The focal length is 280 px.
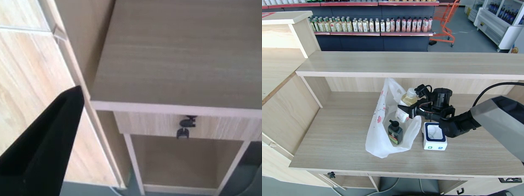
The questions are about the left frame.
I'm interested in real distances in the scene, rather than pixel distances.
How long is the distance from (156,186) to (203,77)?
596 mm

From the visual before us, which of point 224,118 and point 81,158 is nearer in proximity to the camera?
point 224,118

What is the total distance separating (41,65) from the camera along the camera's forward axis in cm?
48.4

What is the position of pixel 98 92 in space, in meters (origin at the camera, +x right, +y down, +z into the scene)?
(-0.053, -0.007, 0.484)

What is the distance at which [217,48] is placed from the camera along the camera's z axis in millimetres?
520

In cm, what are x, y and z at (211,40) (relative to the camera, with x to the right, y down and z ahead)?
(15.5, -11.0, 53.2)

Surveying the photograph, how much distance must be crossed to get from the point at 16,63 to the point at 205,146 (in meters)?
0.744

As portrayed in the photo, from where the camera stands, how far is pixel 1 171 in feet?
0.285

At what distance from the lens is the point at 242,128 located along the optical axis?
0.517 metres

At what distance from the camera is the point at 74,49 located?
47.4 centimetres

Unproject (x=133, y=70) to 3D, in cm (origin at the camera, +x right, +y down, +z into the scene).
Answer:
(0.5, -4.7, 50.4)

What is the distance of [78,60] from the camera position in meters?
0.495

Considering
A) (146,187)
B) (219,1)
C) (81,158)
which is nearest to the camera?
(219,1)

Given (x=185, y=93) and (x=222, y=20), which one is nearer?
(x=185, y=93)

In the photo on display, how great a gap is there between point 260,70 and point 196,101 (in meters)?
0.135

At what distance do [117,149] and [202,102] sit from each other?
43.7 cm

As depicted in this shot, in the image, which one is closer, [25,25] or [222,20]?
[25,25]

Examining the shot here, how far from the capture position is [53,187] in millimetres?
104

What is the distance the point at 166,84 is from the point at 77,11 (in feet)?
0.616

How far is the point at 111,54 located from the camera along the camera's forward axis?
53.2 centimetres

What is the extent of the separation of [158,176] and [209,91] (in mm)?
590

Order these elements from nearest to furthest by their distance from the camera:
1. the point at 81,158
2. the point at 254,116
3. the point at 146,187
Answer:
the point at 254,116, the point at 81,158, the point at 146,187

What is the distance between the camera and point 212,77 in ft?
1.579
